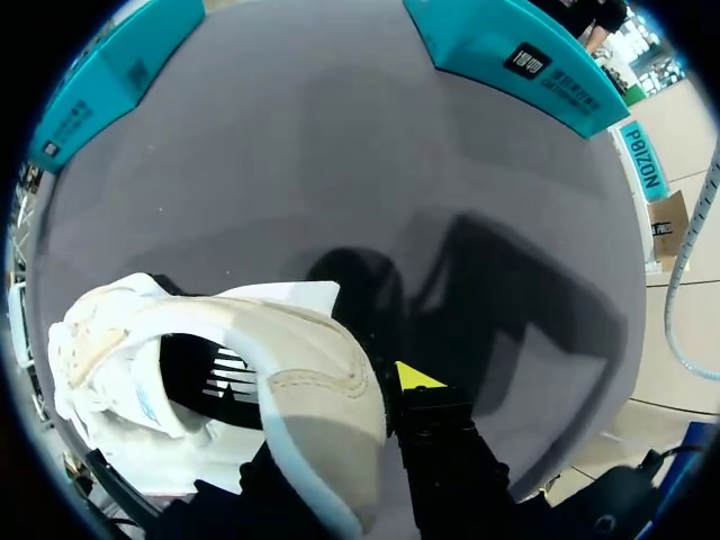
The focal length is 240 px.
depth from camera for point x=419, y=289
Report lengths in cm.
about 17.8 cm
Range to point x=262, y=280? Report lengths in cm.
about 15.5 cm
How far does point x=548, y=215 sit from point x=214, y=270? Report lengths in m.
about 0.336 m
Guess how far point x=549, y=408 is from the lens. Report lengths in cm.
about 20.4 cm
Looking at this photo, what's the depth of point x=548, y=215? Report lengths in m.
about 0.215 m
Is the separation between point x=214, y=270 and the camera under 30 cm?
yes
